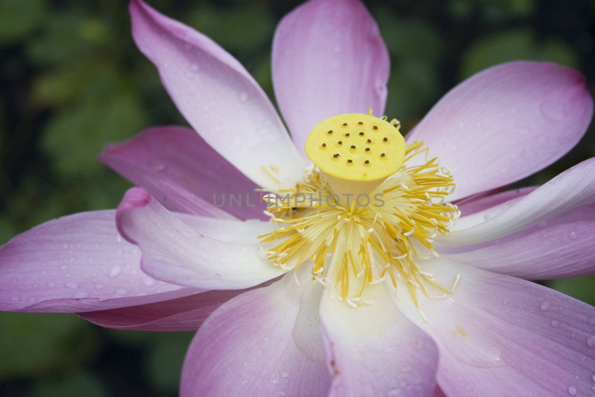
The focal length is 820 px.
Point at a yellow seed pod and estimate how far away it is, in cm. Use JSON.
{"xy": [355, 147], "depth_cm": 27.5}
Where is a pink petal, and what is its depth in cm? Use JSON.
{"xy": [163, 313], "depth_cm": 26.8}
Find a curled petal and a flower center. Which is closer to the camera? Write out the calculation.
Curled petal: at (188, 248), depth ~ 24.8 cm
Flower center: at (363, 209), depth ~ 28.4 cm
Compare the depths: 24.8 < 28.4
Closer to the camera: curled petal
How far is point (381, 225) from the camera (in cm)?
28.1
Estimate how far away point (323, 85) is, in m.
0.326
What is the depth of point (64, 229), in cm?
27.7
